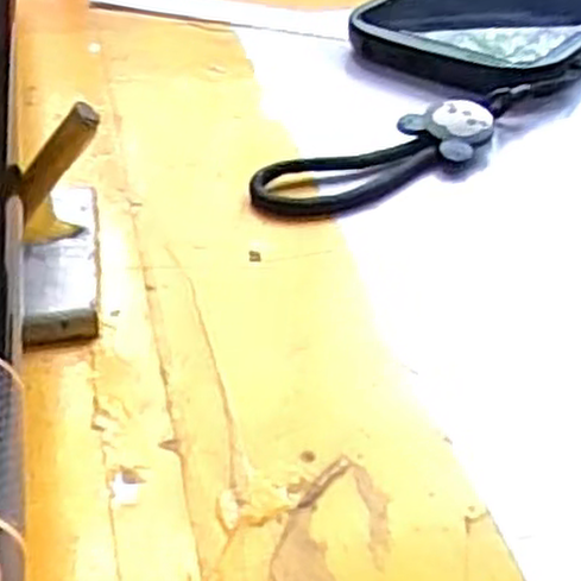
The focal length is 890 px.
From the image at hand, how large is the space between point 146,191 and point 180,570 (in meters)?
0.122

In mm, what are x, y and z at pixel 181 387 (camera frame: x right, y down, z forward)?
(-22, 20, 181)

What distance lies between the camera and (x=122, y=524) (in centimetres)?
15.6

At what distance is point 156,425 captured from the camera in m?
0.174

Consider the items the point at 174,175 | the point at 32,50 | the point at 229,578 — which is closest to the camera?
the point at 229,578

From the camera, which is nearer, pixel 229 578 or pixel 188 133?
pixel 229 578

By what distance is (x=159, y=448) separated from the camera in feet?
0.556

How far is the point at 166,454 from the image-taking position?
0.553ft

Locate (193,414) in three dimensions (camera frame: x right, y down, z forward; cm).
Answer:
(-1.9, 2.4, 17.5)

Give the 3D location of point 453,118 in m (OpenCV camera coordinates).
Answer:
(0.048, -0.051, 0.261)

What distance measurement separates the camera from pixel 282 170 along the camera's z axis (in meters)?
0.245

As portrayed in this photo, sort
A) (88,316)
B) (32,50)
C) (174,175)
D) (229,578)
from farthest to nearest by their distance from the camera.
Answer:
(32,50) > (174,175) > (88,316) > (229,578)

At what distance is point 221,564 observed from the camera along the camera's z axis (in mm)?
149

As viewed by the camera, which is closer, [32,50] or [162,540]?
[162,540]

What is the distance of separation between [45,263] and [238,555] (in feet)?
0.294

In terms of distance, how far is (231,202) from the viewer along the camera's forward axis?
0.238 metres

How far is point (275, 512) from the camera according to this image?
15.7 centimetres

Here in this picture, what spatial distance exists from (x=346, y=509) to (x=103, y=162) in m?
0.140

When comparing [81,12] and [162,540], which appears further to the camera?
[81,12]

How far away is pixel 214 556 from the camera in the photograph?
0.150m

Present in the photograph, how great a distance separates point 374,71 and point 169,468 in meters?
0.183
